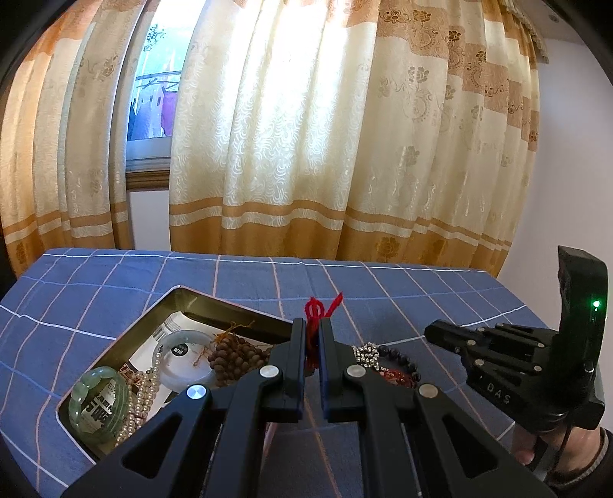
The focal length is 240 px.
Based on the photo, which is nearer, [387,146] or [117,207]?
[117,207]

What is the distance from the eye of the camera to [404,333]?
296 millimetres

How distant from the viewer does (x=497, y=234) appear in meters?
1.01

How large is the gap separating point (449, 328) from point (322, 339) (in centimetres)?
13.5

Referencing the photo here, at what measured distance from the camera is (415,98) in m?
0.61

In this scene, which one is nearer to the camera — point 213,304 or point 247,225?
point 213,304

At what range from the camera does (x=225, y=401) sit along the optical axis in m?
0.07

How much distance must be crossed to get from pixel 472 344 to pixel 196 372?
24.1 centimetres

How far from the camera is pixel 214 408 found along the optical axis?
6.2 centimetres

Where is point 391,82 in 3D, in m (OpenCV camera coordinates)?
(0.276, -0.606, 0.576)

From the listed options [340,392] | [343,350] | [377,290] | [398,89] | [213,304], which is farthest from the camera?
[398,89]

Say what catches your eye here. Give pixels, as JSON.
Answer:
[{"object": "green bangle", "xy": [98, 402]}, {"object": "white bangle", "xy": [186, 356]}, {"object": "pearl string", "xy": [142, 395]}, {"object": "red cord", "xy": [314, 307]}]

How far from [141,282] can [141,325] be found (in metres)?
0.13

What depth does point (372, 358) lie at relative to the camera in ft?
0.77

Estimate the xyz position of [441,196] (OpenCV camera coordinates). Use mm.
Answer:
(608, -308, 921)

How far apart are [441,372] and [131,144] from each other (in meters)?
1.03

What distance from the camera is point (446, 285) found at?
0.44m

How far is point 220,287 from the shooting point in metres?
0.31
